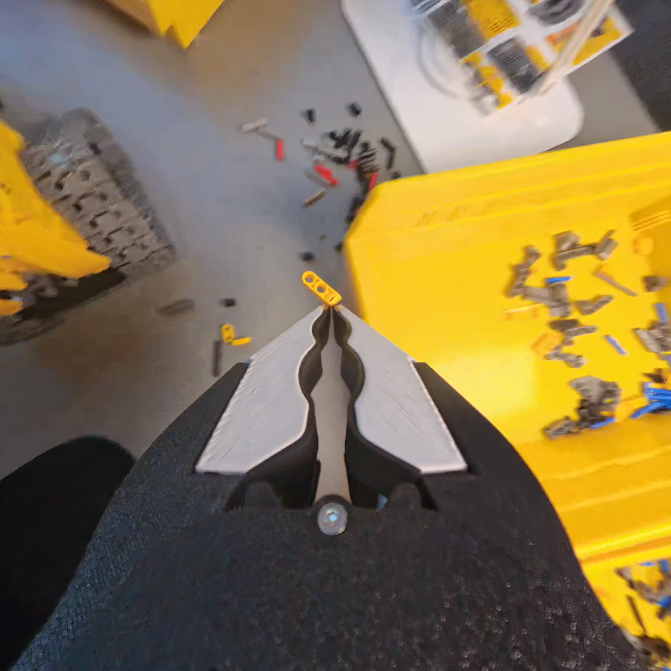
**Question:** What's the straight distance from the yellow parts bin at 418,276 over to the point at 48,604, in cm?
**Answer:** It's about 38.0 cm.

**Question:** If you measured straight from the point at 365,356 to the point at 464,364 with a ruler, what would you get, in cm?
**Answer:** About 18.3 cm apart.

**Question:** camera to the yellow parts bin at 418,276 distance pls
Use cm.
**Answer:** Depth: 25.3 cm.

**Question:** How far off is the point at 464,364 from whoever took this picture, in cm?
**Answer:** Looks like 24.9 cm.

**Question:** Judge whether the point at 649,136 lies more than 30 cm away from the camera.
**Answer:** no

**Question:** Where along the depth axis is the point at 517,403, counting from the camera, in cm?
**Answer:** I'd say 24.9 cm.

